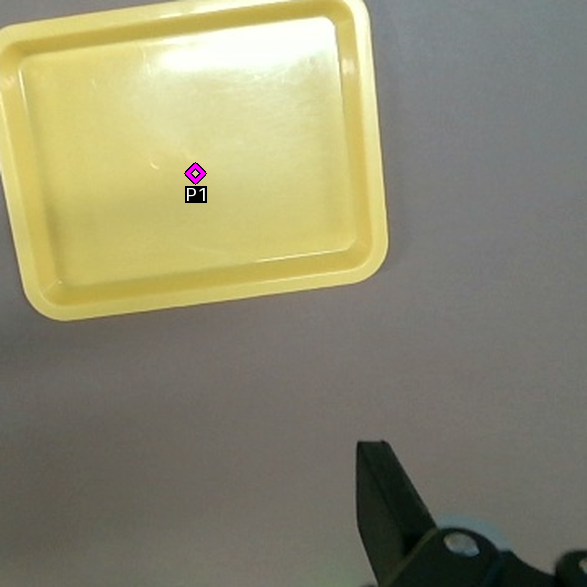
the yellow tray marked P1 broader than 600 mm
no
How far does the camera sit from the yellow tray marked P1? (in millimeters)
581 mm
